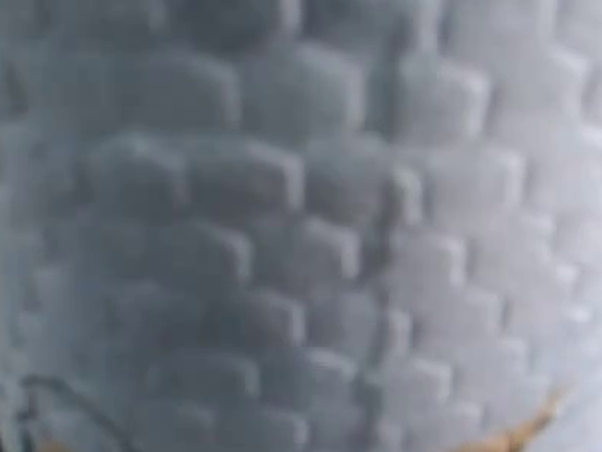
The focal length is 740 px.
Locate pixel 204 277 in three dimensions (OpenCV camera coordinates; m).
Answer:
(-0.006, 0.003, 0.047)

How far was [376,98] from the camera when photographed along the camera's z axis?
1.55 inches

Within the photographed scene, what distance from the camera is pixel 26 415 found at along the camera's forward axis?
64 millimetres

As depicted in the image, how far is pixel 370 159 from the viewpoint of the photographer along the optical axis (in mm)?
41

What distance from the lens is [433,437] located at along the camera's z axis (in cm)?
5.6

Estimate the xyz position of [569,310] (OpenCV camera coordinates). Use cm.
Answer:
(2.0, 0.6, 5.4)

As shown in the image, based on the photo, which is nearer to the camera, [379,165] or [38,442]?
[379,165]

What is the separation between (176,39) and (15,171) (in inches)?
0.61

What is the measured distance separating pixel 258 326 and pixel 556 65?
2.4 cm

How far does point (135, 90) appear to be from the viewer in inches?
1.59

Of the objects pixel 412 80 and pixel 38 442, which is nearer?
pixel 412 80

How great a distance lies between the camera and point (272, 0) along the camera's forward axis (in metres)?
0.036

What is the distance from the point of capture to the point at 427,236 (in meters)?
0.045

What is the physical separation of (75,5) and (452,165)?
0.022m

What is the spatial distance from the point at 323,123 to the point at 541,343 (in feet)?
0.085

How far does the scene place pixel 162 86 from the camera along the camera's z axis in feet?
0.130

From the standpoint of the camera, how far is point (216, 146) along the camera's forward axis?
0.041 m

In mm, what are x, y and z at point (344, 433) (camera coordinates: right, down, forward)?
(3, 15, 54)

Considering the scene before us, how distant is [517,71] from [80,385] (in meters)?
0.039
